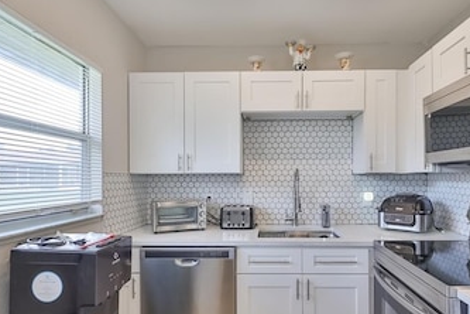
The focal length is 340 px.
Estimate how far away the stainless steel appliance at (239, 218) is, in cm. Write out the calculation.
Edge pixels: (219, 216), (255, 216)
Real span: about 29.2 cm
Apparent span = 255 - 219 = 36 px
Depth = focal length * real span / apparent span = 340 * 29.2 / 36 = 275.8 cm
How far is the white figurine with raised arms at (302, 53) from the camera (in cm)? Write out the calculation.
Edge pixels: (300, 40), (300, 71)
Real span: about 24.4 cm
Apparent span = 71 - 40 = 31 px
Depth = focal length * real span / apparent span = 340 * 24.4 / 31 = 267.6 cm
